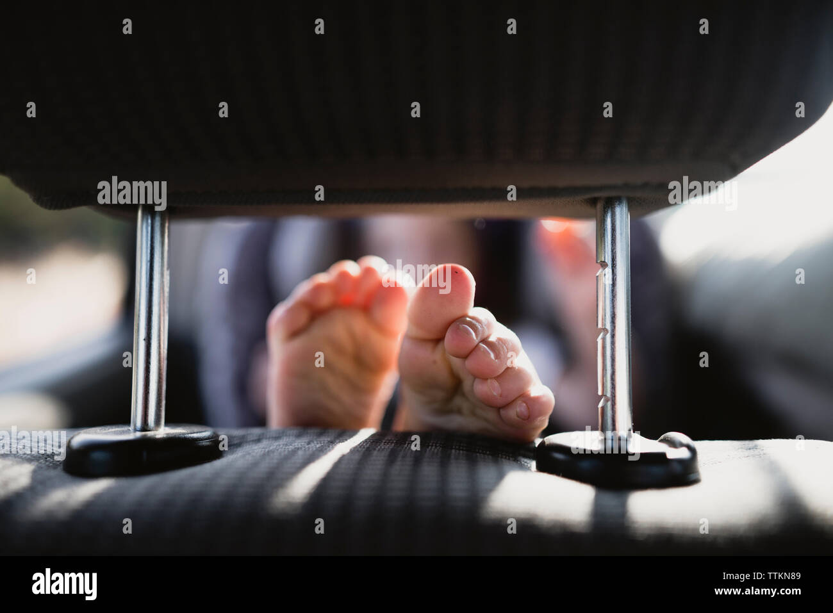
How far does the chrome support rod at [614, 316] sit from the metal headrest post at [616, 402] (metres)? Number only. 0.03
How far does the spot at pixel [587, 24] sit from the spot at pixel [505, 408] (metres)? Number only. 0.17
How far does the spot at pixel [634, 522] sit from the spot at pixel [282, 157] (metres)? Number only. 0.16
Can you tell how far the spot at pixel [505, 408] is from the camera (metres)? Number only. 0.34
